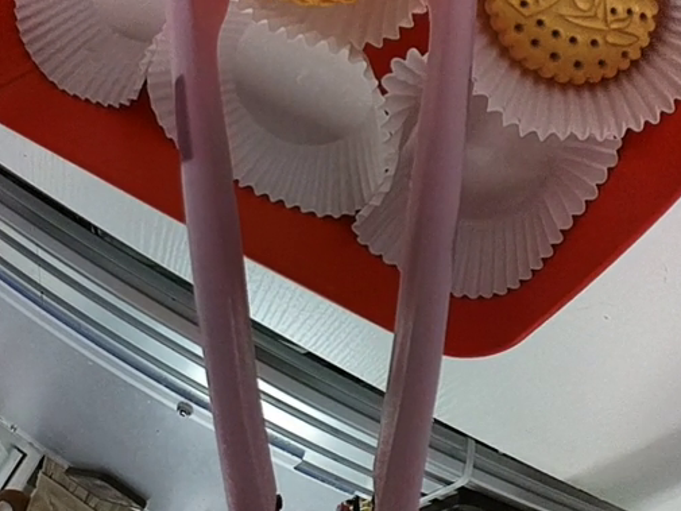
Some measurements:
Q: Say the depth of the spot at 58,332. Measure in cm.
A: Its depth is about 27.6 cm.
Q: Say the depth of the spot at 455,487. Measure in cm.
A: Its depth is about 26.4 cm.
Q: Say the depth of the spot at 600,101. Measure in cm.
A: Its depth is about 10.5 cm.
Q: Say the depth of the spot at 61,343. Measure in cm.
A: Its depth is about 29.0 cm.
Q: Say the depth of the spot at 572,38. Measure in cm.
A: Its depth is about 10.2 cm.
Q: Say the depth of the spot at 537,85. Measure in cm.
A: Its depth is about 11.1 cm.
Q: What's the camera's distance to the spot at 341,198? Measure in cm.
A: That's 14.0 cm.
